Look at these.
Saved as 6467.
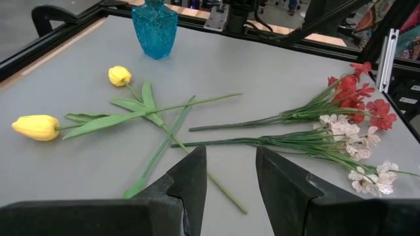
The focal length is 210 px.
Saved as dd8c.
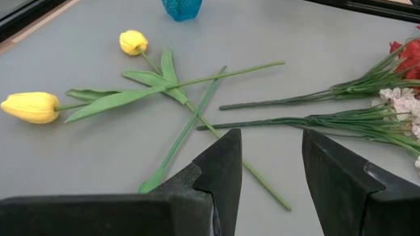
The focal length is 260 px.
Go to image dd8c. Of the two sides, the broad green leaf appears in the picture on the left.
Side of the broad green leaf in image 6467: left.
